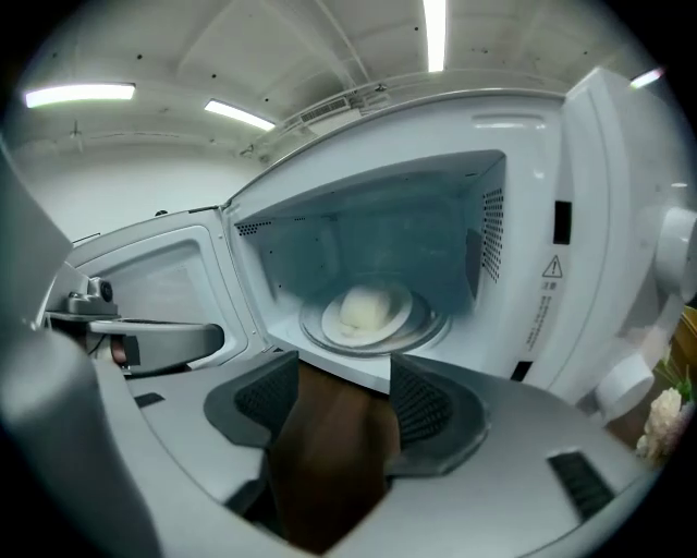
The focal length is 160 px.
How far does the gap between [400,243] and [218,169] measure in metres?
3.963

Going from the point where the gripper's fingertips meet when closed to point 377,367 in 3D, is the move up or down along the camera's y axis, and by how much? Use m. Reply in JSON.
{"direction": "down", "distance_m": 0.045}

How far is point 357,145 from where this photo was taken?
0.088 metres

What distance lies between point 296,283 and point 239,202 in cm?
19.0

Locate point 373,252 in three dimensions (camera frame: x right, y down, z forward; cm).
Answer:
(6.2, -5.9, 40.4)

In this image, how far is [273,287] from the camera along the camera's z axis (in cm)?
27.7

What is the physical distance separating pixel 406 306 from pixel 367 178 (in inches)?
6.98

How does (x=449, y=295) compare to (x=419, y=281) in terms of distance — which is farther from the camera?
(x=419, y=281)

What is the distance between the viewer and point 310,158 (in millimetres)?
107

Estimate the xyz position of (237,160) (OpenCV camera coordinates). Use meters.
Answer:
(-2.357, -2.471, 2.711)

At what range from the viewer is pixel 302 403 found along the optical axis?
0.564 feet

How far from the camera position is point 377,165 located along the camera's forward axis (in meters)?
0.088

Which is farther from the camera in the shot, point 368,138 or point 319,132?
point 319,132

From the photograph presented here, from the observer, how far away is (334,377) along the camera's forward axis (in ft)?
0.678

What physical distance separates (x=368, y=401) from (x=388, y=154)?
0.236 m

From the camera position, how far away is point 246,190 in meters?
0.158

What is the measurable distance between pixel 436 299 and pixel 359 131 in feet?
0.890

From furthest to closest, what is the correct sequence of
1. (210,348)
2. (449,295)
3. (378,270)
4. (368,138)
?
1. (378,270)
2. (449,295)
3. (210,348)
4. (368,138)

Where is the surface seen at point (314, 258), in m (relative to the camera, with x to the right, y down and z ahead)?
(-0.077, -0.039, 0.370)

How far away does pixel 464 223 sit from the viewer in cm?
24.4

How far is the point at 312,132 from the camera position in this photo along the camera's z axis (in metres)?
2.825

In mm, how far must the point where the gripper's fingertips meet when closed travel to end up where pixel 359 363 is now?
81

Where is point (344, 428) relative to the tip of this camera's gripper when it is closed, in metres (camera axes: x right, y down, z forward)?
(0.003, 0.110, 0.032)

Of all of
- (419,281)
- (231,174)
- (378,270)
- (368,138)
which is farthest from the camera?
(231,174)

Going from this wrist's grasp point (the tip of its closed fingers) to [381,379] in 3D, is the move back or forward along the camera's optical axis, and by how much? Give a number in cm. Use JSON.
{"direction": "forward", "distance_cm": 4.5}

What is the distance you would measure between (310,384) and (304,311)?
5.25 inches

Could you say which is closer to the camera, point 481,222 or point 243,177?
point 481,222
